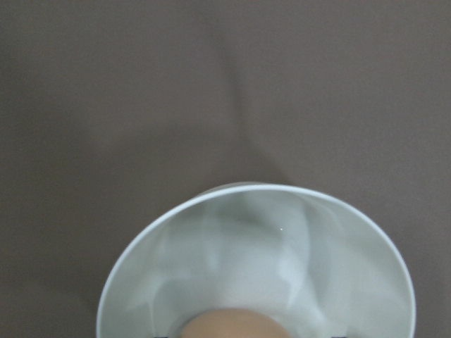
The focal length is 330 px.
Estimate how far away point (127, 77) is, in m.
0.143
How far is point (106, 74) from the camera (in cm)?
14.2
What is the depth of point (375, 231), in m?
0.144
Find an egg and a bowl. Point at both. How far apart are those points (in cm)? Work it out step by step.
Egg: at (232, 327), depth ≈ 14.6 cm
Bowl: at (141, 246), depth ≈ 14.5 cm
Offset across the image ≈ 5.4 cm
Depth offset = 14.6 - 14.5 = 0.1 cm
Distance = sqrt(offset across the image^2 + depth offset^2) = sqrt(5.4^2 + 0.1^2) = 5.4 cm
